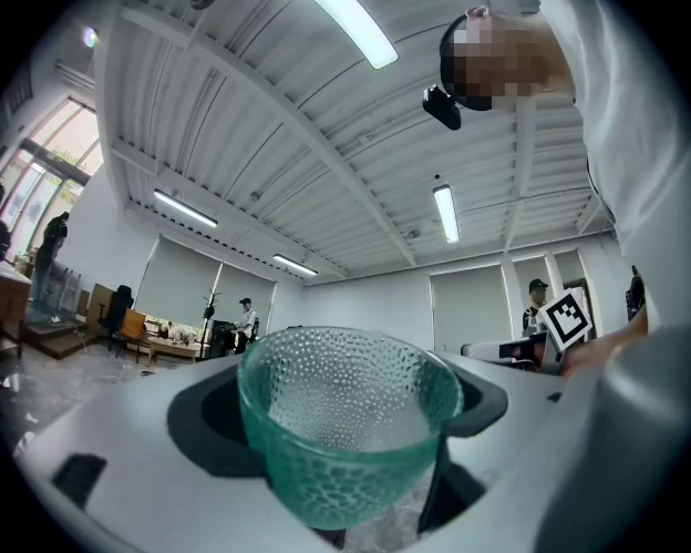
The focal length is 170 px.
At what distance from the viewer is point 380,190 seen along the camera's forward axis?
2.03 m

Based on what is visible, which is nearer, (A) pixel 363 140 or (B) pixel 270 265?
(A) pixel 363 140

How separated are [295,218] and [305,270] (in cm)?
147.0

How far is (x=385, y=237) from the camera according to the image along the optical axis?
120.42 inches

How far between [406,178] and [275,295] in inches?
183.23

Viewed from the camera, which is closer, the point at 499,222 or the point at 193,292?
the point at 499,222

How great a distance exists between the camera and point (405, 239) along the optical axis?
9.951ft

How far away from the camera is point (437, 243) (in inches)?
118.76

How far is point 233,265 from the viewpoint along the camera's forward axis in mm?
4090

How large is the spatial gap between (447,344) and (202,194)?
5219 millimetres

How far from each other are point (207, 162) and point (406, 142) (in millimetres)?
2471

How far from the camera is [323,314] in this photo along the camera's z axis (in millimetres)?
4989

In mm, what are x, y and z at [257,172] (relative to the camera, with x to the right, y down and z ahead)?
(-1150, -1357, 1827)

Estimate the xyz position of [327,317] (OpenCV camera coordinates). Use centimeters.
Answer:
(-54.4, 122.1, 486.8)

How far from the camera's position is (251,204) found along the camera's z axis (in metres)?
2.41

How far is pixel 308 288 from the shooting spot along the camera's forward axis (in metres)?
5.78

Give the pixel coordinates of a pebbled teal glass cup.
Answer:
(347,421)
